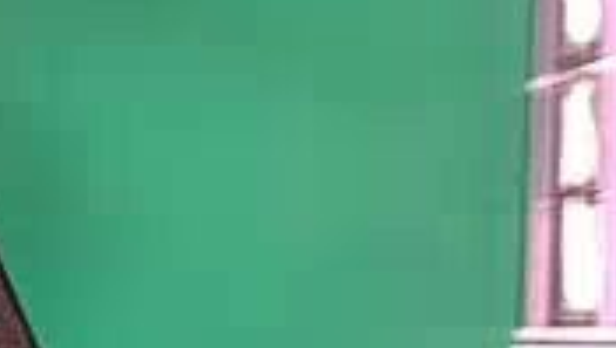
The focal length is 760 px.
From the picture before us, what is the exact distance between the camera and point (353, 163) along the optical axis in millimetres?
394

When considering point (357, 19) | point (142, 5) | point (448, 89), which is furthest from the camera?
point (448, 89)

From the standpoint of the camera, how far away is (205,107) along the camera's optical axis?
1.116 ft

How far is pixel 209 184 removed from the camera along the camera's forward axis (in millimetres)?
334

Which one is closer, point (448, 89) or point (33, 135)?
point (33, 135)

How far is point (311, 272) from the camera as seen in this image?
0.363m

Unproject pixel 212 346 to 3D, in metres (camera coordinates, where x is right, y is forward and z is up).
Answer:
(-0.041, 0.320, -0.074)

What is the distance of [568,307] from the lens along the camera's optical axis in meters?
0.444

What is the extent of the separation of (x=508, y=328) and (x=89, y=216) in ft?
0.879

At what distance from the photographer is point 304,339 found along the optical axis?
1.157 feet

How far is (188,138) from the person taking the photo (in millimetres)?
331

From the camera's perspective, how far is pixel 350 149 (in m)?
0.393

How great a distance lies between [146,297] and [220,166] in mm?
69

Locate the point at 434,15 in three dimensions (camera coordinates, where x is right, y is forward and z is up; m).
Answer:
(0.070, 0.455, 0.089)

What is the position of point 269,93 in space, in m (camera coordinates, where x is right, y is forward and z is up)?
(-0.019, 0.365, 0.038)

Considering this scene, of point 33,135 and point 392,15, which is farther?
point 392,15

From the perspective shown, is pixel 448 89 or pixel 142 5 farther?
pixel 448 89

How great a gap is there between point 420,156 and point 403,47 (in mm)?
61

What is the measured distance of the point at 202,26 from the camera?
1.139 ft

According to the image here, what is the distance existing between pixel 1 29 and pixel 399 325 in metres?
0.238

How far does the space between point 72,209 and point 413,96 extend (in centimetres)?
21.3

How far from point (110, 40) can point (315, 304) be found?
152 millimetres

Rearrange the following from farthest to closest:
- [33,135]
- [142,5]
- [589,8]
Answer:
[589,8], [142,5], [33,135]
